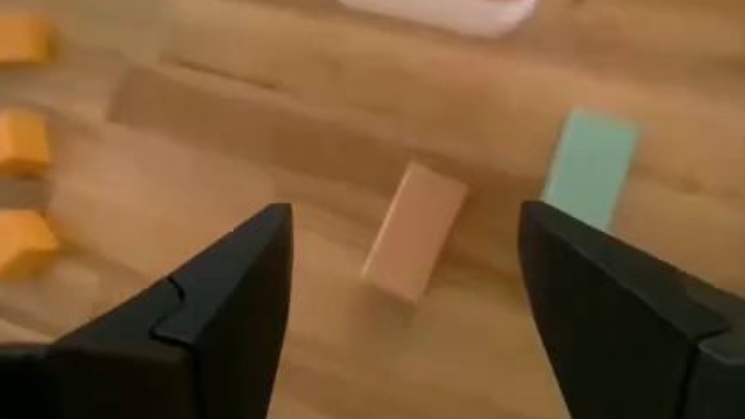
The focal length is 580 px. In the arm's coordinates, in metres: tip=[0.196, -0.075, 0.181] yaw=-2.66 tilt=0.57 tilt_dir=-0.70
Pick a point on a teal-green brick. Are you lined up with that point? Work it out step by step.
Teal-green brick: pixel (590, 167)
Where the gripper would land: (469, 224)
Error right in the image: about 0.057 m
Error up in the image: about 0.027 m
Image right, in the arm's axes = (cos(yaw), sin(yaw)) = (cos(-2.66), sin(-2.66)) = (-0.886, -0.463)
Image up, in the arm's axes = (-sin(yaw), cos(yaw)) = (0.463, -0.886)
Move = error right * image right + error up * image up = 0.057 * (-0.886, -0.463) + 0.027 * (0.463, -0.886) = (-0.038, -0.050) m
New position = tip + move = (0.196, -0.075) + (-0.038, -0.050) = (0.158, -0.125) m
Distance to move = sqrt((-0.038)^2 + (-0.050)^2) = 0.063 m
Lined up (within 0.02 m)? 0.063 >= 0.02, so no
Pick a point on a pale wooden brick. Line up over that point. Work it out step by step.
Pale wooden brick: pixel (413, 232)
Where the gripper would land: (469, 224)
Error right in the image: about -0.027 m
Error up in the image: about -0.004 m
Image right, in the arm's axes = (cos(yaw), sin(yaw)) = (cos(-2.66), sin(-2.66)) = (-0.886, -0.463)
Image up, in the arm's axes = (-sin(yaw), cos(yaw)) = (0.463, -0.886)
Move = error right * image right + error up * image up = -0.027 * (-0.886, -0.463) + (-0.004) * (0.463, -0.886) = (0.022, 0.016) m
New position = tip + move = (0.196, -0.075) + (0.022, 0.016) = (0.218, -0.059) m
Distance to move = sqrt(0.022^2 + 0.016^2) = 0.027 m
Lined up already (within 0.02 m)? 0.027 >= 0.02, so no
